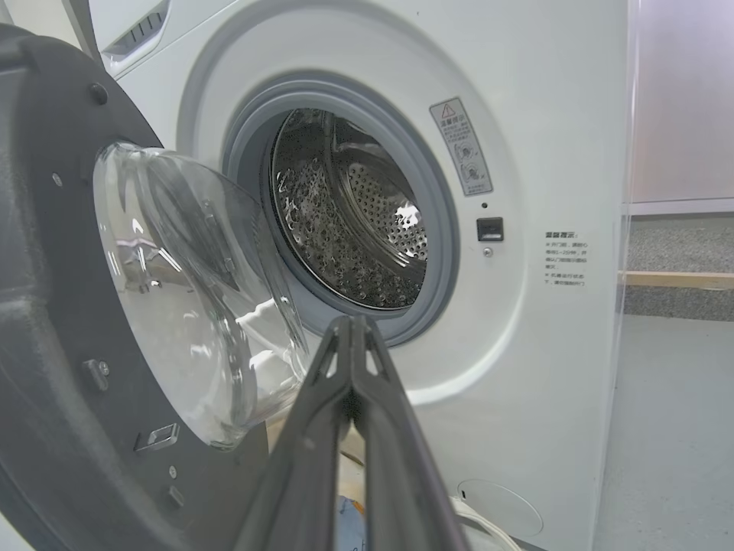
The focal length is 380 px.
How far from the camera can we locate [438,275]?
382 mm

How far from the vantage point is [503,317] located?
14.47 inches

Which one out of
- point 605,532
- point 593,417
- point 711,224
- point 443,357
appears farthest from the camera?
point 711,224

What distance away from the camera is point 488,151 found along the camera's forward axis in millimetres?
304

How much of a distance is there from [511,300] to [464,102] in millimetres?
178

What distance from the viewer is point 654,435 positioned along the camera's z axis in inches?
24.60

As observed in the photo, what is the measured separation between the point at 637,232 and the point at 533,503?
845 mm

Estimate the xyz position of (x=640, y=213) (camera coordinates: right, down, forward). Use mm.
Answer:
(751, -170, 1043)

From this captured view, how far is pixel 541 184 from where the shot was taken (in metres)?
0.28

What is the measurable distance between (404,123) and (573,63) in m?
0.14

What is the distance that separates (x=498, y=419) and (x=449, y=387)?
60mm

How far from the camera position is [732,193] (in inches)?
37.74

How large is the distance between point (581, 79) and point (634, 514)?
0.59 m

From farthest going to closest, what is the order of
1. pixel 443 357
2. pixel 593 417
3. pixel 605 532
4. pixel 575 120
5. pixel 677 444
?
pixel 677 444 → pixel 605 532 → pixel 443 357 → pixel 593 417 → pixel 575 120

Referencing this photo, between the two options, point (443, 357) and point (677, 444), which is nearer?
point (443, 357)

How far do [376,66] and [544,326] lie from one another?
0.874 ft

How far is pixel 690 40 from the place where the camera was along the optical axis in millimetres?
848

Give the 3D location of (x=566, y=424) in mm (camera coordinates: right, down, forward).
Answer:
(193, 144, 368)

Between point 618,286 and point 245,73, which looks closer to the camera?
point 618,286

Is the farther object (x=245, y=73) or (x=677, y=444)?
(x=677, y=444)

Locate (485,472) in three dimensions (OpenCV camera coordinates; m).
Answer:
(0.146, 0.243, 0.467)

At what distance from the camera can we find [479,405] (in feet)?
1.37

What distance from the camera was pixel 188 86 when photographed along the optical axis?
1.371 feet
